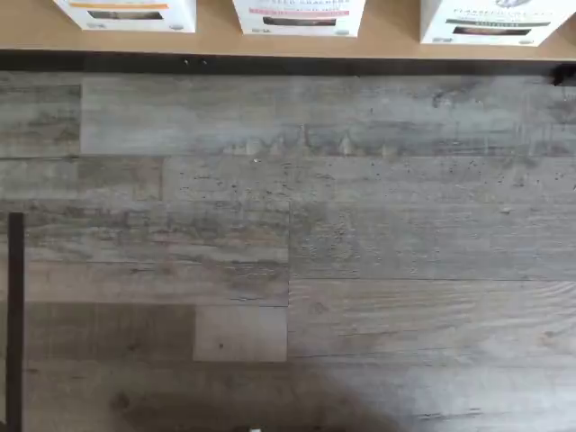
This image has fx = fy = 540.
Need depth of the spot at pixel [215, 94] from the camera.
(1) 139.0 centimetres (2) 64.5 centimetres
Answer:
2
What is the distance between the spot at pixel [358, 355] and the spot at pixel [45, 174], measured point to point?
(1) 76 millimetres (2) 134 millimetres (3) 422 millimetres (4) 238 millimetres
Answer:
3
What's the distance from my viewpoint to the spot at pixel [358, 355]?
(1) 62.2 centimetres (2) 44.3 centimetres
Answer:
1
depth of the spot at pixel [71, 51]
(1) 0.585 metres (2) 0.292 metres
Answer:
1
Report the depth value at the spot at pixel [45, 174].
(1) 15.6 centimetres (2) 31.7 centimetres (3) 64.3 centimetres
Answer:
3
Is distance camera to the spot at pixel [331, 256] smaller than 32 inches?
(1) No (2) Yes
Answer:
2
